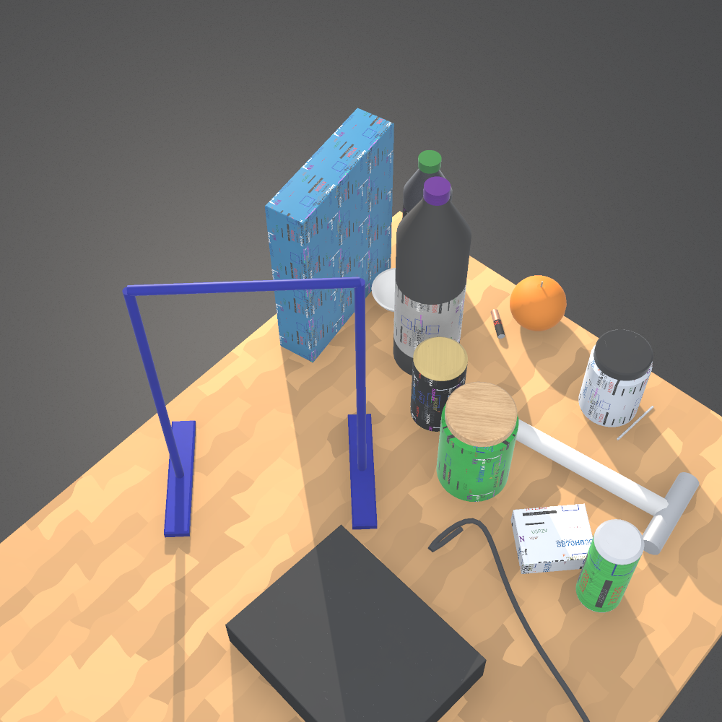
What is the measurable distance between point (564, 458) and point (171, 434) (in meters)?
0.478

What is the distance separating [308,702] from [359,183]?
0.606 meters

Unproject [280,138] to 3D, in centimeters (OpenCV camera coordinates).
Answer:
(-21.8, -60.3, 294.3)

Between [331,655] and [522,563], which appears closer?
[331,655]

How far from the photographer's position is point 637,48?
10.347 feet

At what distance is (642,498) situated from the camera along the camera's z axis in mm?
1304

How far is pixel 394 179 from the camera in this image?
9.342 ft

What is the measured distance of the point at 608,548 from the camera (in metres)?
1.145

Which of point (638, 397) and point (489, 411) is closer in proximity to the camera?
point (489, 411)

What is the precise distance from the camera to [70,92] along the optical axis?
305.8 cm

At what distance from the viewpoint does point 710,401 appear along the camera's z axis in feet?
7.971

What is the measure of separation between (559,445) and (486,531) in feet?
0.480

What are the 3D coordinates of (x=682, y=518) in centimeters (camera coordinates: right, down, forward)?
(38.9, 19.1, 131.4)

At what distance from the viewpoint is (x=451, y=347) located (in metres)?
1.316

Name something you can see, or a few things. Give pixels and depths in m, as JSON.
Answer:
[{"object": "can", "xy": [609, 565], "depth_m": 1.146}, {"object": "hammer", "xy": [619, 485], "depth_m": 1.314}]

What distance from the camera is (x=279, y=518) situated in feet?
4.324

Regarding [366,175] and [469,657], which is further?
[366,175]

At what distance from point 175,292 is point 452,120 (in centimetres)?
206.3
